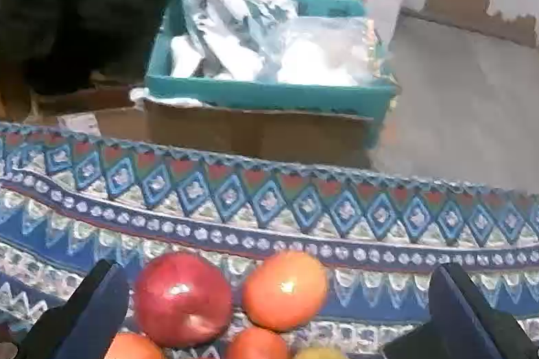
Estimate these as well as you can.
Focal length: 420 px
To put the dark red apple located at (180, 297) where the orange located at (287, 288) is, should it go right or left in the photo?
right
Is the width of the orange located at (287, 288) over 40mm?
Yes.
